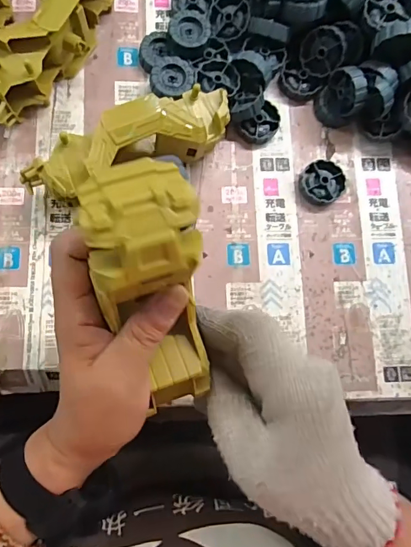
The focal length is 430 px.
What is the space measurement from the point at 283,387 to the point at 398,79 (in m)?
0.29

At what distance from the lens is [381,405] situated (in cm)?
39.1

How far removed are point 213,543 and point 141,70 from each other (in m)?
0.39

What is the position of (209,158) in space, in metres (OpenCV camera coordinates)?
(0.002, -0.105, 0.397)

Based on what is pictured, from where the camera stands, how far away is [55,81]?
0.39 m

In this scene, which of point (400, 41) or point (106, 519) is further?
point (400, 41)

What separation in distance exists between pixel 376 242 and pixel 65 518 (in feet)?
1.10

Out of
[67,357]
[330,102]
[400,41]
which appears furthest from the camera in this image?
[330,102]

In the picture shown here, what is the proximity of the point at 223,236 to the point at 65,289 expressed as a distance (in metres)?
0.18

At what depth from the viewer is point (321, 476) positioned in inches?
9.34

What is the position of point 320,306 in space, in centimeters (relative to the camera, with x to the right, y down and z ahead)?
(9.9, 2.9, 38.8)

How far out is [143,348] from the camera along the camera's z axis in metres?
0.23

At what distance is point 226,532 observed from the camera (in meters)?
0.29

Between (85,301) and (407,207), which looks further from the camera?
(407,207)

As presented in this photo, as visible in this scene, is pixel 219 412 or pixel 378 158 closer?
pixel 219 412

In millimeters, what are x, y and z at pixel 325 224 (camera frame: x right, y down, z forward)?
(106, -44, 403)

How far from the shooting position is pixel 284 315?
0.38 m

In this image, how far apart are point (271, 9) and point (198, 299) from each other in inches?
10.13

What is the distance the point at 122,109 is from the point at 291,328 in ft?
0.75

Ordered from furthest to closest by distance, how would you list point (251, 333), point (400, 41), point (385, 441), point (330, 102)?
point (385, 441) > point (330, 102) > point (400, 41) > point (251, 333)

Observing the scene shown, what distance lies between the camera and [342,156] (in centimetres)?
41.7

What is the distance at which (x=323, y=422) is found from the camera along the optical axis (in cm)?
24.0

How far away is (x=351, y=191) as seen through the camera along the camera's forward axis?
41.2 centimetres
